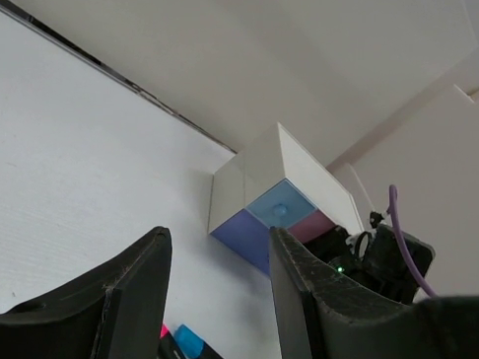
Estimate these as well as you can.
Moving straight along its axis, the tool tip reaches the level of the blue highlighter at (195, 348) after 5 centimetres.
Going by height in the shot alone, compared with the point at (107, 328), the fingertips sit higher.
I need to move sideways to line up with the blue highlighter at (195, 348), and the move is 4 centimetres to the left.
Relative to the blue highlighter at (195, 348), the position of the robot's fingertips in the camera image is higher.
